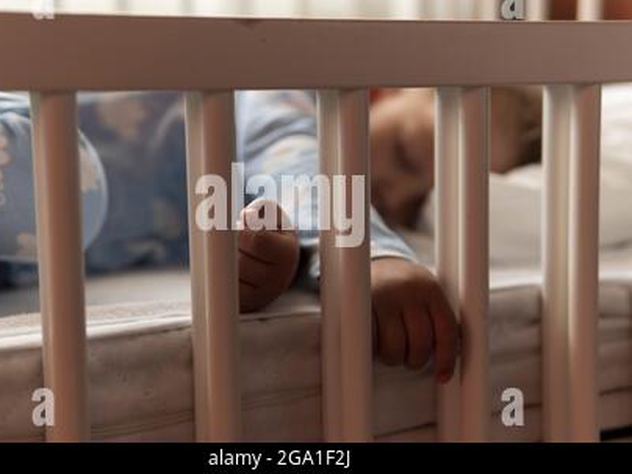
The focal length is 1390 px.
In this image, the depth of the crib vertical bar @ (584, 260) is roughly 79.5 centimeters.
